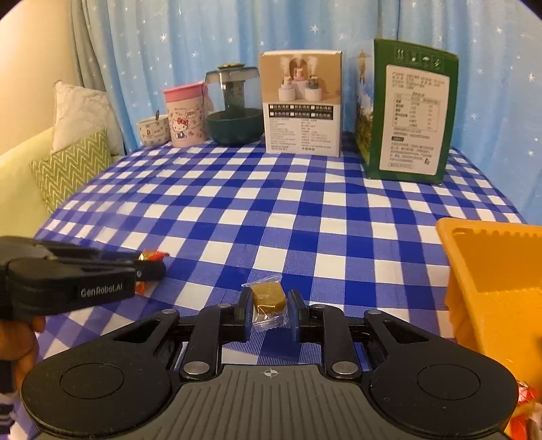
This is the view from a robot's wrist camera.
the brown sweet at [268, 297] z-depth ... 13.5 cm
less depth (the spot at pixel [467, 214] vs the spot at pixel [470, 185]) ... the spot at pixel [467, 214]
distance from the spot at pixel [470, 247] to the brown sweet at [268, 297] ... 16.7 cm
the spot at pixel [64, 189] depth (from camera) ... 82.3 cm
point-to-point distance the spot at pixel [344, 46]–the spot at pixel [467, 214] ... 43.8 cm
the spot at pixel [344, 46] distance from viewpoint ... 43.3 cm
